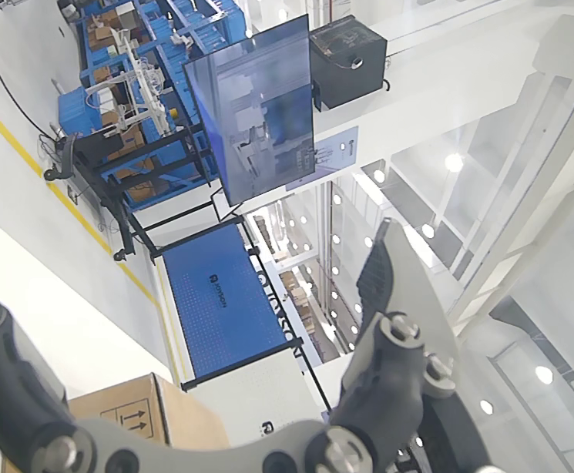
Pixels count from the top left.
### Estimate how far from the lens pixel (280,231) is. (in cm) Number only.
604.4

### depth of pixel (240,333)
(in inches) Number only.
138.7

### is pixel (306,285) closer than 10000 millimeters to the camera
Yes.

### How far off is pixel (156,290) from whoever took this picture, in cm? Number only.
375.8

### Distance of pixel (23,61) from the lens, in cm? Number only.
221.3

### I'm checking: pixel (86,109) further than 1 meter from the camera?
Yes.

